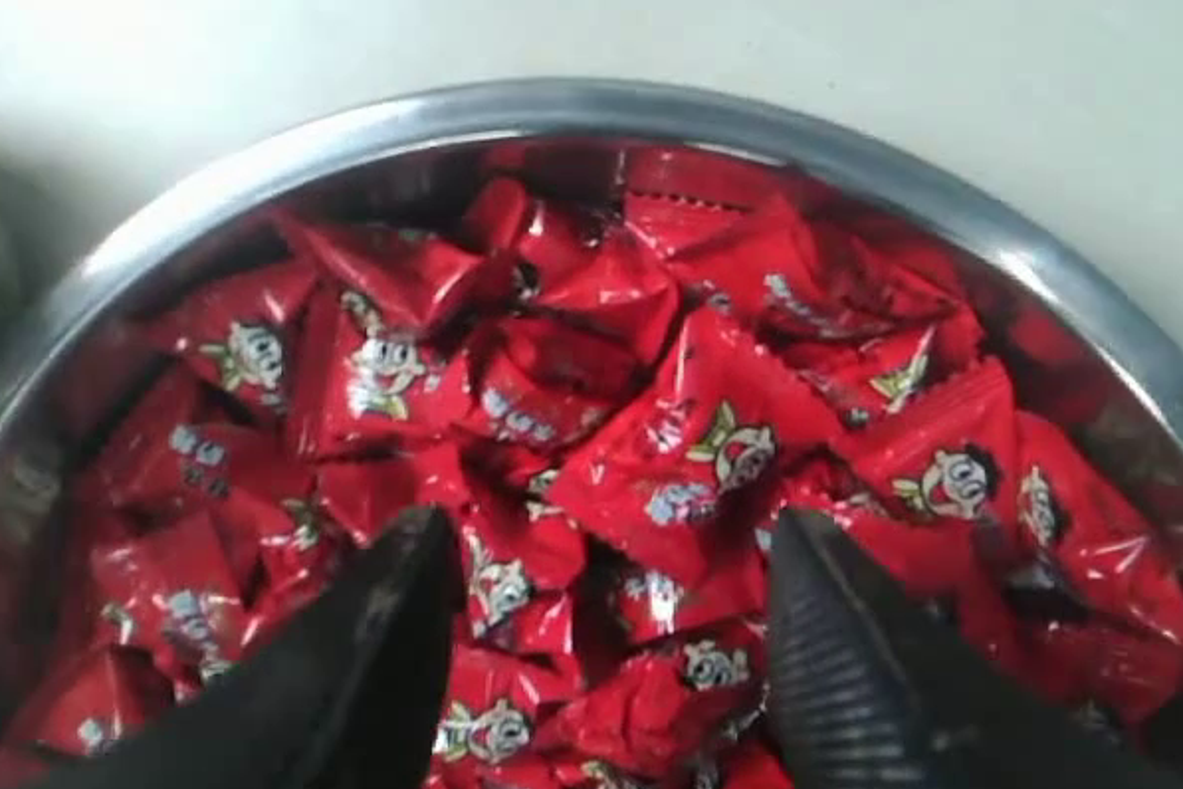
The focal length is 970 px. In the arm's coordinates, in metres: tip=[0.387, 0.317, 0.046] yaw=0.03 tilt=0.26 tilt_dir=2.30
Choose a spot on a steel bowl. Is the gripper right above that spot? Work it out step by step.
Steel bowl: pixel (1106, 373)
Where the gripper would land: (645, 493)
Gap right in the image ~ 0.062 m
Gap up in the image ~ 0.023 m
Image right, in the arm's axes = (cos(yaw), sin(yaw)) = (cos(0.03), sin(0.03)) = (1.000, 0.030)
Image up, in the arm's axes = (-sin(yaw), cos(yaw)) = (-0.030, 1.000)
Move = gap right * image right + gap up * image up = 0.062 * (1.000, 0.030) + 0.023 * (-0.030, 1.000) = (0.061, 0.025) m
Goal = tip + move = (0.387, 0.317) + (0.061, 0.025) = (0.448, 0.342) m
Length of the move = sqrt(0.061**2 + 0.025**2) = 0.066 m
Lined up (within 0.02 m)? 0.066 >= 0.02, so no
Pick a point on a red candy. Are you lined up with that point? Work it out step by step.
Red candy: pixel (230, 330)
Where the gripper would land: (645, 493)
Gap right in the image ~ -0.069 m
Gap up in the image ~ 0.021 m
Image right, in the arm's axes = (cos(yaw), sin(yaw)) = (cos(0.03), sin(0.03)) = (1.000, 0.030)
Image up, in the arm's axes = (-sin(yaw), cos(yaw)) = (-0.030, 1.000)
Move = gap right * image right + gap up * image up = -0.069 * (1.000, 0.030) + 0.021 * (-0.030, 1.000) = (-0.070, 0.019) m
Goal = tip + move = (0.387, 0.317) + (-0.070, 0.019) = (0.317, 0.336) m
Length of the move = sqrt((-0.070)**2 + 0.019**2) = 0.073 m
Lined up (within 0.02 m)? 0.073 >= 0.02, so no
